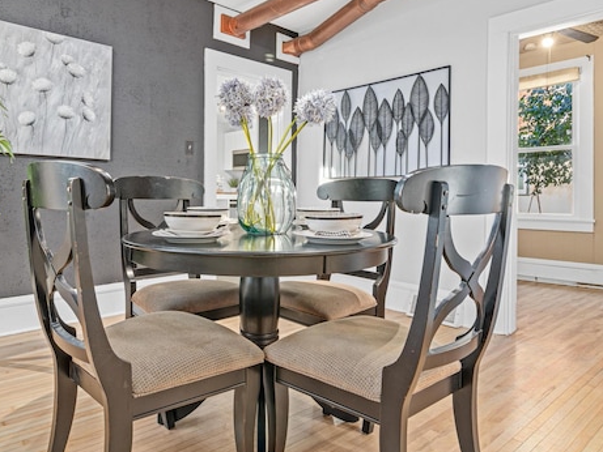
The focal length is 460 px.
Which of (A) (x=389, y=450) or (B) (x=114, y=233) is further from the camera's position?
(B) (x=114, y=233)

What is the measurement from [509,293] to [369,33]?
2425mm

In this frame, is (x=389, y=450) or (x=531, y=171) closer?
(x=389, y=450)

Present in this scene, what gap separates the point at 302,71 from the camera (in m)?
4.57

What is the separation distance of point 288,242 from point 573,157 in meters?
4.91

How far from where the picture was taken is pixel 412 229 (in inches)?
151

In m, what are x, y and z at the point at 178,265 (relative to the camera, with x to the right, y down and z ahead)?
(-0.34, 0.11, 1.24)

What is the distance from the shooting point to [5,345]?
2.63m

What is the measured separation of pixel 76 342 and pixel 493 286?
3.81 ft

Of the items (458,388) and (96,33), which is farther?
(96,33)

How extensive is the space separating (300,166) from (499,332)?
236 cm

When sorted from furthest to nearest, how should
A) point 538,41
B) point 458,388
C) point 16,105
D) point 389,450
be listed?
1. point 538,41
2. point 16,105
3. point 458,388
4. point 389,450

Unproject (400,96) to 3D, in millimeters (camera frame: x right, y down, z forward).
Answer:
(809, -1076, 3803)

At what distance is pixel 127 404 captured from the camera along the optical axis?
1.10m

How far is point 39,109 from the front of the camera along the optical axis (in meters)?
2.85

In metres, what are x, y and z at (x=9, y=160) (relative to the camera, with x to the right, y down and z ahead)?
(-1.88, -0.43, 2.77)

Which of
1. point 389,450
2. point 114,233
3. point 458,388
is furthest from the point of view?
point 114,233

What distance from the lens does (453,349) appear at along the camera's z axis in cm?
125

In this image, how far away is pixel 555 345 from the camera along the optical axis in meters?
3.08

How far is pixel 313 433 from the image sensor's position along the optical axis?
6.01 feet

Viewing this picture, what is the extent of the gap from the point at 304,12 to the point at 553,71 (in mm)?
3038

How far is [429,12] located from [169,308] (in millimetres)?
3089

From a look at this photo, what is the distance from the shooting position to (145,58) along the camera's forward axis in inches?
135
